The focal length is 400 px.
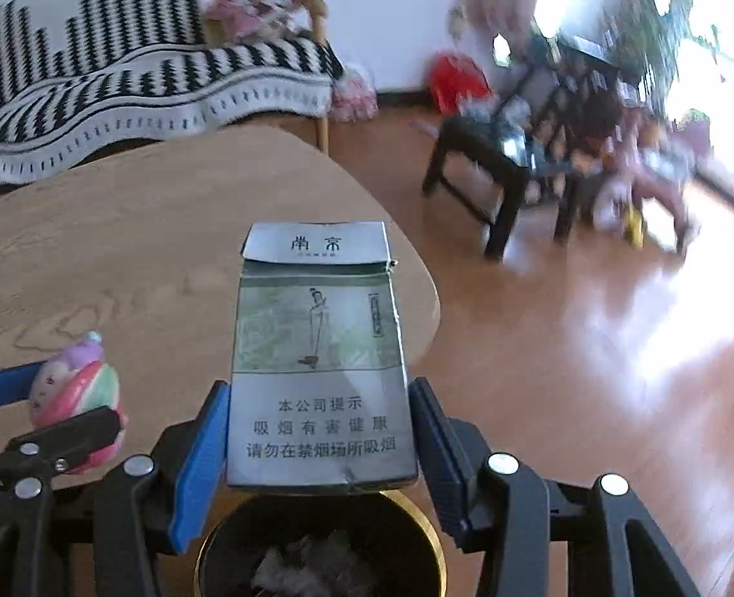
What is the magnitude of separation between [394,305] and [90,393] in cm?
12.9

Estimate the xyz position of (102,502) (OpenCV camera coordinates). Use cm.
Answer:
(-5.0, 4.1, 5.7)

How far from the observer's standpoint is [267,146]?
1.722 ft

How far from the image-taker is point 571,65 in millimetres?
1134

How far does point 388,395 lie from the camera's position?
0.378 ft

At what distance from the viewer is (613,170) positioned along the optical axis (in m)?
1.167

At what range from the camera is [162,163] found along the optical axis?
1.592 feet

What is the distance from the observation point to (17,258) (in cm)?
32.3

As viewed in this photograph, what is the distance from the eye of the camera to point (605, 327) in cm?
94.8

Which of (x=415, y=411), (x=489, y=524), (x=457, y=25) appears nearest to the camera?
(x=489, y=524)

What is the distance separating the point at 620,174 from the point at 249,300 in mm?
1497

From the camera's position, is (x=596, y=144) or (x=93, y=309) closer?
(x=93, y=309)

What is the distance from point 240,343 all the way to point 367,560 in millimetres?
502

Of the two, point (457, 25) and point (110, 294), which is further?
point (457, 25)

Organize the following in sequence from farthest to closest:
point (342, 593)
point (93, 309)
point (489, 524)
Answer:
point (342, 593), point (93, 309), point (489, 524)

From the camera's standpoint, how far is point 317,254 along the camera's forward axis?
146mm

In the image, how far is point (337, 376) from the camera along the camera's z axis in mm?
118

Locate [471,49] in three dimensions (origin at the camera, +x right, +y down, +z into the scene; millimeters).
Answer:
(688, -1518, 2024)

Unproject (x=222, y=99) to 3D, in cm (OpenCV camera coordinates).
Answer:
(-38.3, -54.8, 92.8)

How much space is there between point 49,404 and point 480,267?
106.4 cm

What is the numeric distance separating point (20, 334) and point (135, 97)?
33.48 inches

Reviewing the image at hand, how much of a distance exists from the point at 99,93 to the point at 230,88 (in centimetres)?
37.7

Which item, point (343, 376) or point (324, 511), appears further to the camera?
point (324, 511)
